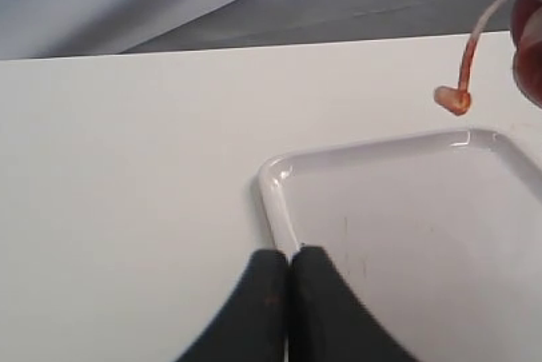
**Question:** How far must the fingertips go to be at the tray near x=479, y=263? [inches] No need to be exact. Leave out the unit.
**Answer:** 11

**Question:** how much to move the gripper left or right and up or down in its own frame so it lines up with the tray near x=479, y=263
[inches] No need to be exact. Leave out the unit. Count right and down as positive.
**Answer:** [4, 5]

